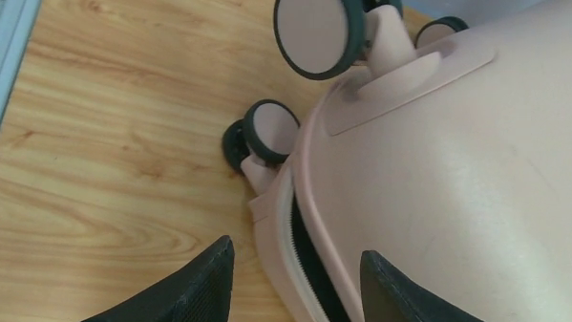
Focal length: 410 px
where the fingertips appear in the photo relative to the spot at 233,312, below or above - above
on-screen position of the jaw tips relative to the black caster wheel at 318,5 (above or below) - below
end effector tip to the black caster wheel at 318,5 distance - 12.8 cm
